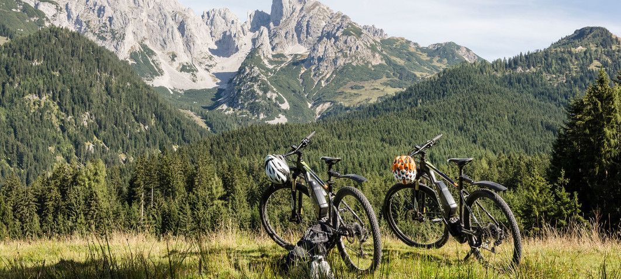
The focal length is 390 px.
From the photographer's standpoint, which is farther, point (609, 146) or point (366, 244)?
point (609, 146)

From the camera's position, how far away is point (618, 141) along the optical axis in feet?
103

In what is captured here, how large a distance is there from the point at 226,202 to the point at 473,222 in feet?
229

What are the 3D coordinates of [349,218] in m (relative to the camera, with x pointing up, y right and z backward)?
(-1.35, 0.68, -6.77)

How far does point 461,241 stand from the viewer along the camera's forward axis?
24.6 feet

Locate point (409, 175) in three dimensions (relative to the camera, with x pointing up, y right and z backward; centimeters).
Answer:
(-73, 198, -789)

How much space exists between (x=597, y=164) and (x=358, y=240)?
32912mm

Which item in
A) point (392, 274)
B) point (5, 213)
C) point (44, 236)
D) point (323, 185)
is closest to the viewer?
point (392, 274)

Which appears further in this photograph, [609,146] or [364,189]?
[364,189]

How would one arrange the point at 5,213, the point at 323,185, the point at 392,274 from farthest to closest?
the point at 5,213 > the point at 323,185 > the point at 392,274

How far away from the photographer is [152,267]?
6.00 meters

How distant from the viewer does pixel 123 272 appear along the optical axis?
507 cm

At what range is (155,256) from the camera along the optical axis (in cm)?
805

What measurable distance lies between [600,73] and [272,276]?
3806 centimetres

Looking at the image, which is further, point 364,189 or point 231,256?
point 364,189

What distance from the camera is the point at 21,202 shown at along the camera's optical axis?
208 ft

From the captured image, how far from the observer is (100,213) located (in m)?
58.9

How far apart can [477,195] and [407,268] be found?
240 cm

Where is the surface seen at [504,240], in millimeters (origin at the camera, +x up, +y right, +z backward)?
(-1796, 3452, -7016)

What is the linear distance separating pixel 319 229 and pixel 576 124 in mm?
34989

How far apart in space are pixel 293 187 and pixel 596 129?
3371 centimetres

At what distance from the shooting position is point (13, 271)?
218 inches

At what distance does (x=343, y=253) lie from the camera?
259 inches
